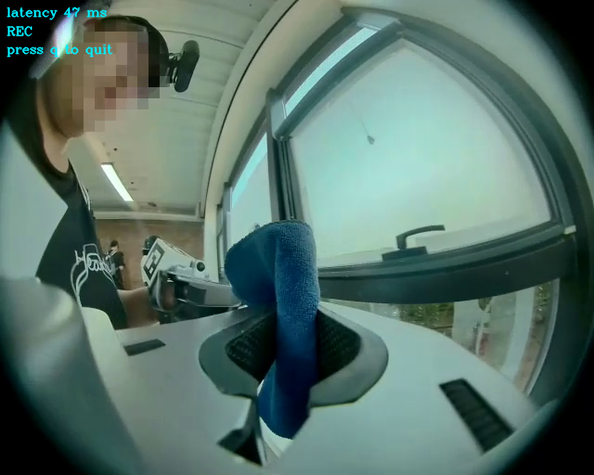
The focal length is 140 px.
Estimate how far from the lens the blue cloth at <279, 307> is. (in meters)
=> 0.084 meters.
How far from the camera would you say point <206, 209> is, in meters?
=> 2.870 meters.
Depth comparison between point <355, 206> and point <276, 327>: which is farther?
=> Point <355, 206>.
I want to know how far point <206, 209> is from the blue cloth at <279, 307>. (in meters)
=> 3.544 meters.
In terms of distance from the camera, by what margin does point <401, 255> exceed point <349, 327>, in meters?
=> 0.219 meters.
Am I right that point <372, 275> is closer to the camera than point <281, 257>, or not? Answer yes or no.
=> No.
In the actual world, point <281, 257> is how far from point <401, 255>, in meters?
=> 0.317 meters.
